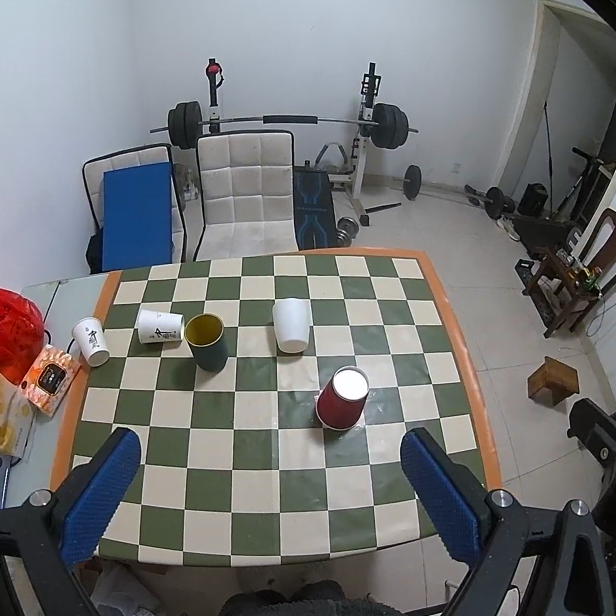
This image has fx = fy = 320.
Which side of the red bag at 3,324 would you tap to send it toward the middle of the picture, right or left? left
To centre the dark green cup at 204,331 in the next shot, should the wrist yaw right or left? left
